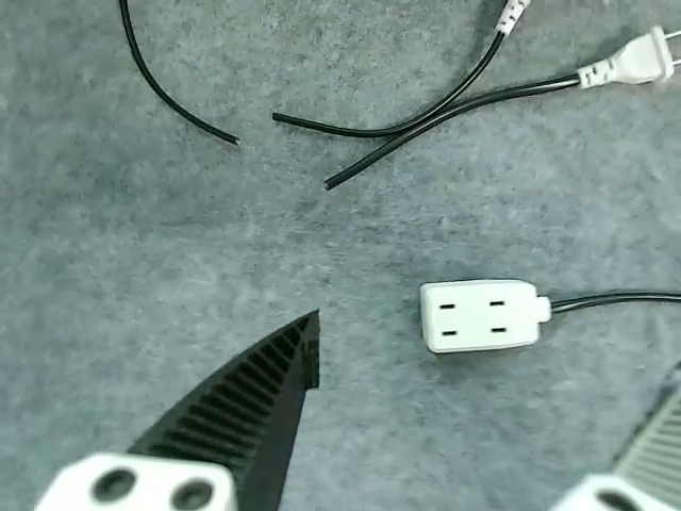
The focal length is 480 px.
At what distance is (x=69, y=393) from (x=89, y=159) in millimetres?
122

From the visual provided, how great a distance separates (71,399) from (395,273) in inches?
7.03

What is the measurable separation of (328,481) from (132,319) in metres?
0.127

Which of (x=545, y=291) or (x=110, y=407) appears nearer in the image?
(x=545, y=291)

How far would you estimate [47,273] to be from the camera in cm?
25.2

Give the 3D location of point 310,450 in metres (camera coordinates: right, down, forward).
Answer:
(-0.014, 0.095, 0.235)

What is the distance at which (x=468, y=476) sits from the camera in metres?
0.229

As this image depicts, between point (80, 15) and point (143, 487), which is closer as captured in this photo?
point (143, 487)

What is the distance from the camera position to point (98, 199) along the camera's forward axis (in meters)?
0.250

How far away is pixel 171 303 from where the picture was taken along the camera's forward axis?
0.245 meters

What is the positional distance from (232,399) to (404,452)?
15.8cm

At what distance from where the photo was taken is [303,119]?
23.9 cm

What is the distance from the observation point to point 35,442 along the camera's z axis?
25.1 cm

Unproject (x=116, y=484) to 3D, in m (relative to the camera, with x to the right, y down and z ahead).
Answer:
(-0.034, 0.035, 0.073)

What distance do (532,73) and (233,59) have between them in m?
0.147

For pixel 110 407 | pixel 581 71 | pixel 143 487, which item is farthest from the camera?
pixel 110 407

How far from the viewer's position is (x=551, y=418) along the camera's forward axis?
0.740ft

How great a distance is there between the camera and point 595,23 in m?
0.229

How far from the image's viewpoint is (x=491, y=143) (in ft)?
0.759

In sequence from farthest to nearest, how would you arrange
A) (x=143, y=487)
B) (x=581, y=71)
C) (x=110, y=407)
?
1. (x=110, y=407)
2. (x=581, y=71)
3. (x=143, y=487)

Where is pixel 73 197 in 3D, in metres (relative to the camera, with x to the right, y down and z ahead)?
(-0.139, -0.031, 0.252)

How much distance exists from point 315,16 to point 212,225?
0.383ft

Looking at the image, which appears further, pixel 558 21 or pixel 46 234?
pixel 46 234
